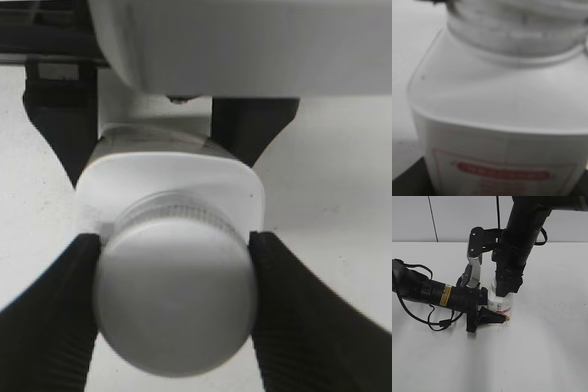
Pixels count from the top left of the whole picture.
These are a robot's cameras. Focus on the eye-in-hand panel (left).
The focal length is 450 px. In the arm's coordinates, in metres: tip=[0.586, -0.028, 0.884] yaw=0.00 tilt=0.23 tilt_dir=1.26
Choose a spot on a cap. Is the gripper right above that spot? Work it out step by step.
Cap: at (176, 307)
Where the gripper would land: (176, 267)
Error right in the picture ≈ -0.002 m
Error up in the picture ≈ 0.002 m
Picture right, in the arm's axes = (cos(yaw), sin(yaw)) = (cos(0.00), sin(0.00)) = (1.000, 0.000)
Picture up, in the arm's axes = (-sin(yaw), cos(yaw)) = (0.000, 1.000)
Move = error right * picture right + error up * picture up = -0.002 * (1.000, 0.000) + 0.002 * (0.000, 1.000) = (-0.002, 0.002) m
New position = tip + move = (0.586, -0.028) + (-0.002, 0.002) = (0.584, -0.026) m
Length of the move = sqrt((-0.002)^2 + 0.002^2) = 0.003 m
Lined up (within 0.02 m)? 0.003 < 0.02, so yes
